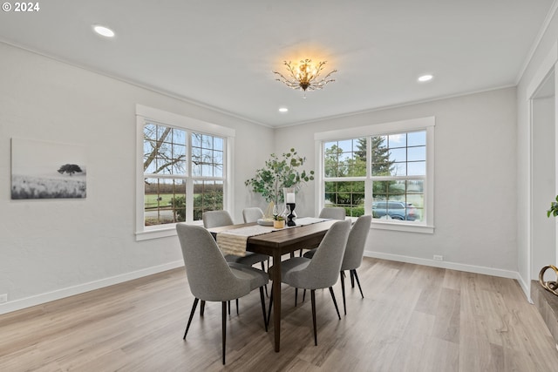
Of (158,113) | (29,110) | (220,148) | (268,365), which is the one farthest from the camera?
(220,148)

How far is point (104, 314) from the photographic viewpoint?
8.20ft

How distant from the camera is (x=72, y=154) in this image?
9.54ft

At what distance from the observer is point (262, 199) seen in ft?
18.2

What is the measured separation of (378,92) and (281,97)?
140cm

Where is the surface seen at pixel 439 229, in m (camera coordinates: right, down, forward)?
(2.42, 0.66, 3.97)

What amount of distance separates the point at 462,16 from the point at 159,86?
11.1 ft

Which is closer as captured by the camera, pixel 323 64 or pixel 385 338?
pixel 385 338

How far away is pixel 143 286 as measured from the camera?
3.22 m

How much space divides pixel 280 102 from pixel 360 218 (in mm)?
2459

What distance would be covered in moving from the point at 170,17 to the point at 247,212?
2.28 metres

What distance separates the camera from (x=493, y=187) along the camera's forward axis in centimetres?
360

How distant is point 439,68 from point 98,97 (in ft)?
13.0

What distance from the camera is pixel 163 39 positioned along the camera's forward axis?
2.42 m

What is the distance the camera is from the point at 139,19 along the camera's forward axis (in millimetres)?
2137

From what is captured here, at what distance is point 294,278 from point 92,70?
10.5 ft

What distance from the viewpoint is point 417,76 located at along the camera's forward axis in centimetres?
320

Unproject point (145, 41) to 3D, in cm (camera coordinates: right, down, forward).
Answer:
(-124, -134, 245)

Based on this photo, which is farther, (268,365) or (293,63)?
(293,63)

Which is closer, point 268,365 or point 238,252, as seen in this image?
point 268,365

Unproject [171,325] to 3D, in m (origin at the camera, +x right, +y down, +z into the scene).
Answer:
(-0.94, 1.22, 2.31)

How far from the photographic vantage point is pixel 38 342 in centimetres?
205

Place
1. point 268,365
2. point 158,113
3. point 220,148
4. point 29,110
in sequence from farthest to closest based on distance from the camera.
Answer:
1. point 220,148
2. point 158,113
3. point 29,110
4. point 268,365
